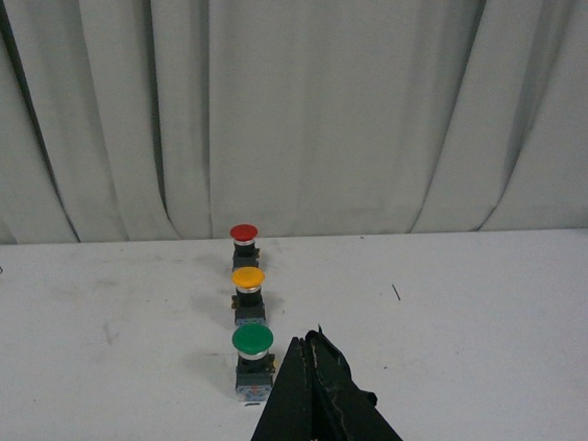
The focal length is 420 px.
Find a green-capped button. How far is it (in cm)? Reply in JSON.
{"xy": [252, 338], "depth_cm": 38.2}
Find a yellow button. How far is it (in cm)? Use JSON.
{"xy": [248, 277], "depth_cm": 47.3}
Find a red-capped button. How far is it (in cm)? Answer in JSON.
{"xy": [241, 231], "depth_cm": 56.9}
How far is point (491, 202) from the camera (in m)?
0.655
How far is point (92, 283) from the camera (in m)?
0.608
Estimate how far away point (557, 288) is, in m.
0.561
